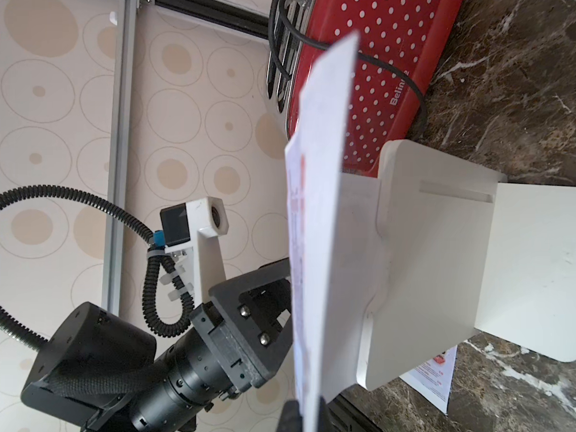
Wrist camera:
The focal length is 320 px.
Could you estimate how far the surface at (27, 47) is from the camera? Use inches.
Approx. 23.7 inches.

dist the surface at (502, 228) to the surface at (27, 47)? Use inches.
Approx. 31.0 inches.

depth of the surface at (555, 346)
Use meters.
Approx. 0.274 meters.

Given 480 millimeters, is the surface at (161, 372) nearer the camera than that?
Yes.

